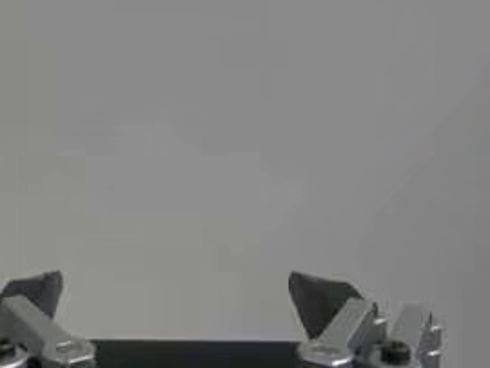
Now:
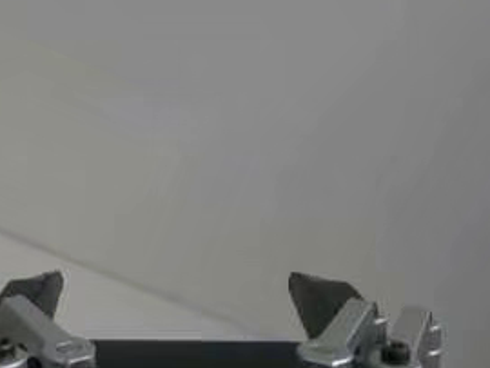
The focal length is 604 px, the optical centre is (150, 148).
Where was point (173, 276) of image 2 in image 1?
out of view
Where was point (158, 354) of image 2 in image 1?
on the gripper
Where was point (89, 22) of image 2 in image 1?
[121, 147]
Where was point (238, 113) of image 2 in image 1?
[283, 218]
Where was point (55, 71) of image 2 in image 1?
[94, 198]
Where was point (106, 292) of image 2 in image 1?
out of view
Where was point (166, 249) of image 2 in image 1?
hidden
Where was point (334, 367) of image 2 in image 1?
on the gripper
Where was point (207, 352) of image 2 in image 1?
on the gripper
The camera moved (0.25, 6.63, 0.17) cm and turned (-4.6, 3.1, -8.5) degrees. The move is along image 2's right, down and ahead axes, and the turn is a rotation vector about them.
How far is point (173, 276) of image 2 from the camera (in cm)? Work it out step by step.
Same point in image 1: out of view, so can't triangulate
Depth: about 58.9 cm
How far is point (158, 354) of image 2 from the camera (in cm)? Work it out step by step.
Same point in image 1: it moves with the camera, so can't triangulate
Depth: about 16.6 cm
